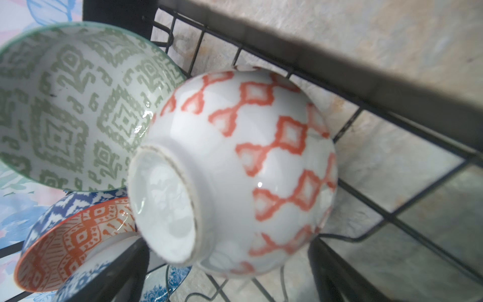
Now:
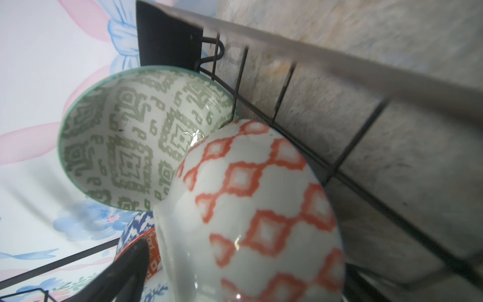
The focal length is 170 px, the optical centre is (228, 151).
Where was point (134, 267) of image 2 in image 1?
on the gripper
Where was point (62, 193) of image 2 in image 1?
out of view
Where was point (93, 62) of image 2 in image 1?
out of view
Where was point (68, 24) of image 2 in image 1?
out of view
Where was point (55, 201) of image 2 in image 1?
out of view
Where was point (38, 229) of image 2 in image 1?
out of view
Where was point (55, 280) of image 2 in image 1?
out of view
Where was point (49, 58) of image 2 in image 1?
out of view
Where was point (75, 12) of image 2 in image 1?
out of view
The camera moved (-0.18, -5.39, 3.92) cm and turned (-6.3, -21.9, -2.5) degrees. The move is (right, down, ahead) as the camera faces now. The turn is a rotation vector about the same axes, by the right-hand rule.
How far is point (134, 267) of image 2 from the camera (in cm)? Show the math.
Match in image 1: it moves with the camera, so can't triangulate
Depth ≈ 7.4 cm
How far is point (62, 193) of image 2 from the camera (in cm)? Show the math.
Match in image 1: out of view, so can't triangulate
Depth ≈ 23.9 cm
